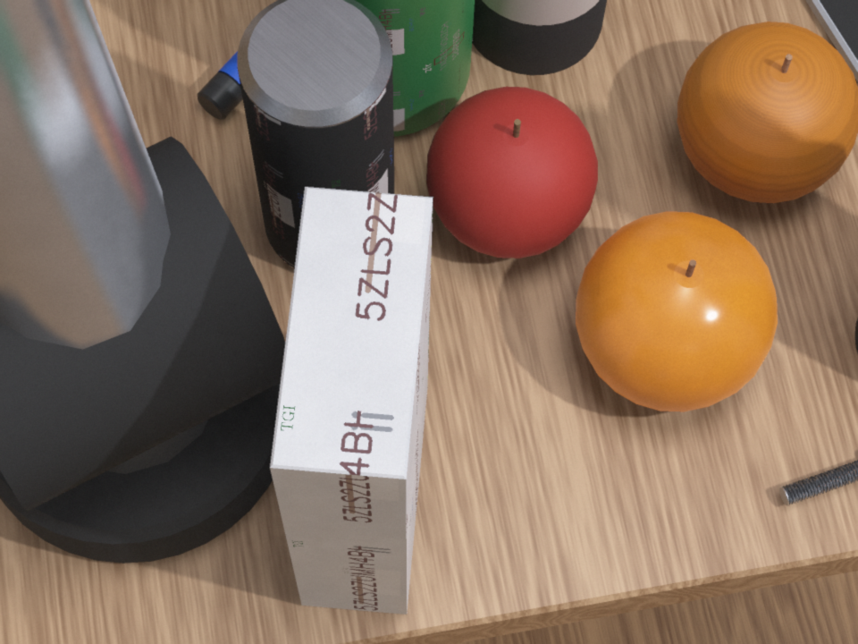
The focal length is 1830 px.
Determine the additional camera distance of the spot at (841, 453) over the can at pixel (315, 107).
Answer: My estimate is 97 millimeters.
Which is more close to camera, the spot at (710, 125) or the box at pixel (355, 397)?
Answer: The box at pixel (355, 397) is closer to the camera.
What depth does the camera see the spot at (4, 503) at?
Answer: Looks like 685 millimeters.
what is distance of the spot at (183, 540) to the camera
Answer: Its depth is about 672 millimeters.
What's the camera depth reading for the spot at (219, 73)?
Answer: 752 millimeters, roughly.
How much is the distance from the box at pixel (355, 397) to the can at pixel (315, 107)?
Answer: Estimated: 122 millimeters.
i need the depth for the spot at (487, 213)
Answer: 690 millimeters from the camera.
